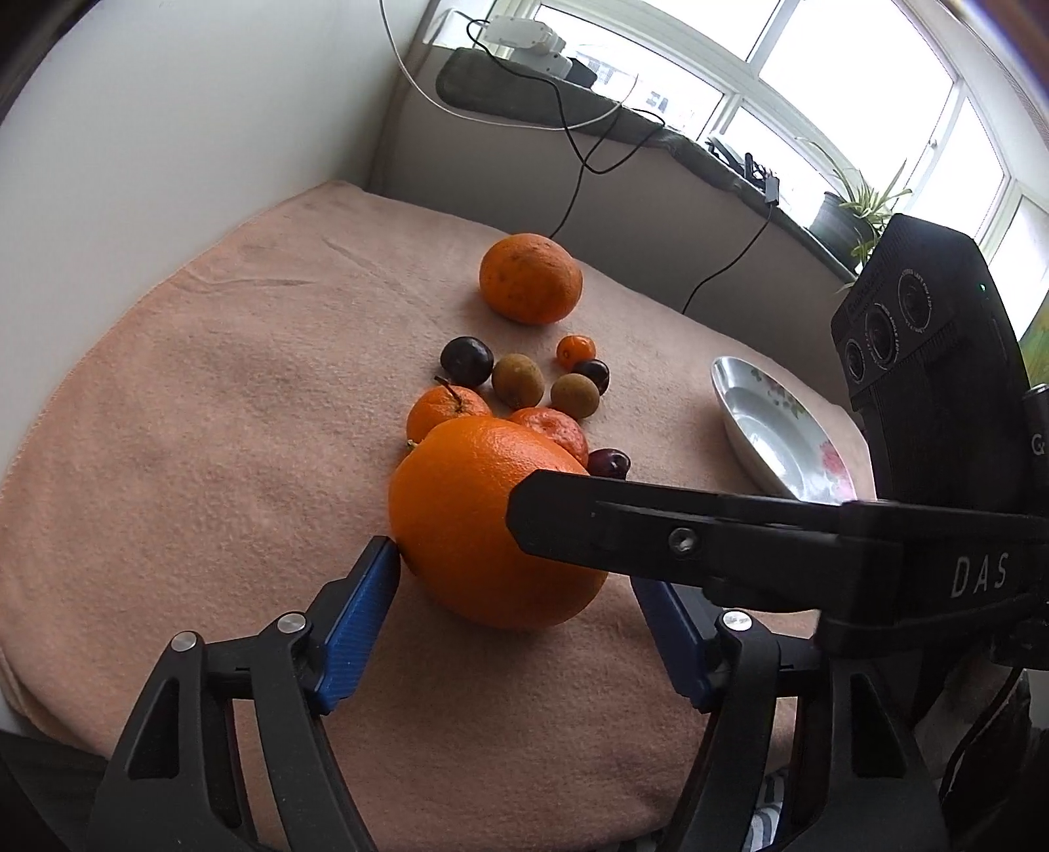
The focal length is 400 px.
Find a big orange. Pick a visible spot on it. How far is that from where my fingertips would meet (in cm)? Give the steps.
Where the fingertips would meet: pixel (515, 540), depth ≈ 13.1 cm
Big orange: pixel (450, 492), depth ≈ 10.4 cm
Ahead = object depth - fingertip depth = 10.4 - 13.1 = -2.7 cm
Right of the fingertips ≈ -1.7 cm
Down from the fingertips ≈ -2.0 cm
Distance = √(ahead² + right² + down²) = √((-2.7)² + (-1.7)² + (-2.0)²) = 3.8 cm
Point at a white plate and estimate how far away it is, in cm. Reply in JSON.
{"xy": [781, 445], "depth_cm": 31.0}
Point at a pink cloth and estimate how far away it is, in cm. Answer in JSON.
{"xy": [205, 471], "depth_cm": 12.1}
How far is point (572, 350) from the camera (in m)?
0.25
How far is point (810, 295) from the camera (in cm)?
52.3
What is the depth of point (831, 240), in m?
0.50
